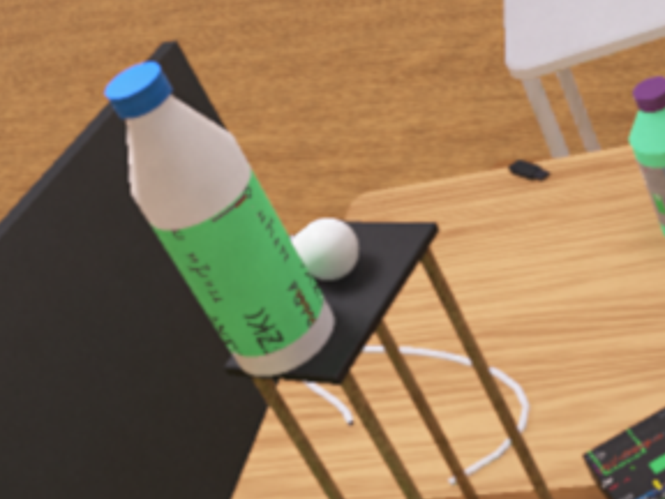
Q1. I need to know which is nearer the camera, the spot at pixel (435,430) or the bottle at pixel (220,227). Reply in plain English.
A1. For the spot at pixel (435,430) versus the bottle at pixel (220,227), closer to the camera is the bottle at pixel (220,227).

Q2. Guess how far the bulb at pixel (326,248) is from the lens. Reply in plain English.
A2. The distance between the lens and the bulb at pixel (326,248) is 31.8 inches.

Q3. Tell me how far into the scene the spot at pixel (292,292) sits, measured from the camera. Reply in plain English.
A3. The camera is separated from the spot at pixel (292,292) by 30.1 inches.

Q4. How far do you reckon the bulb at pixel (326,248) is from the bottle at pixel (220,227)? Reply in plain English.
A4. The real-world distance between the bulb at pixel (326,248) and the bottle at pixel (220,227) is approximately 3.8 inches.

